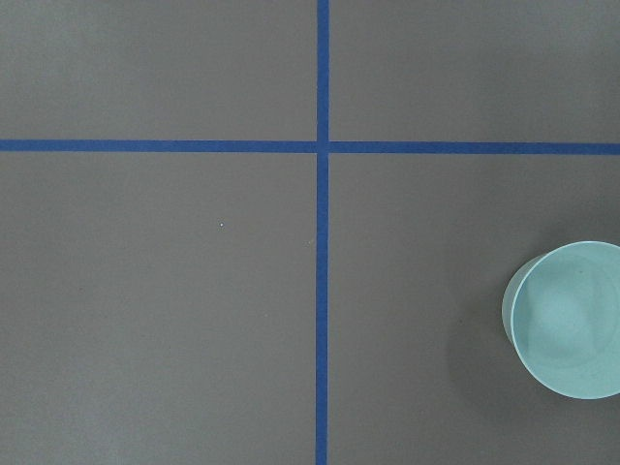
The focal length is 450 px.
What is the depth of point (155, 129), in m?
0.39
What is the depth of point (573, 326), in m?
0.38
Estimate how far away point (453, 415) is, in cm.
38.8
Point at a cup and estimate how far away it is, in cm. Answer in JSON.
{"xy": [560, 305], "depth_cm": 38.2}
